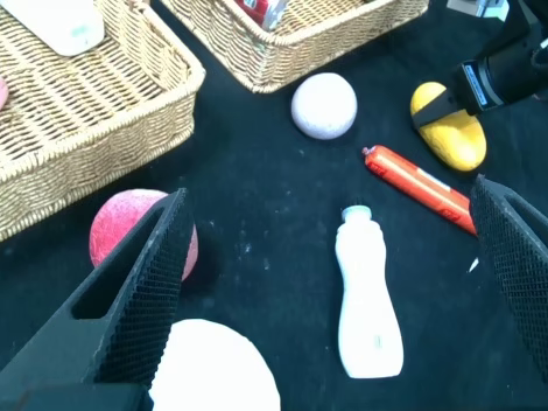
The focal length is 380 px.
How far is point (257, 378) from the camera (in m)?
0.23
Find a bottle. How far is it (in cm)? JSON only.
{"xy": [366, 297], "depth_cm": 28.7}
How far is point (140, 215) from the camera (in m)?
0.22
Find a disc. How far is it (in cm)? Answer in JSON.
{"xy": [215, 374], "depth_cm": 22.9}
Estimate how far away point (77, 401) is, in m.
0.06
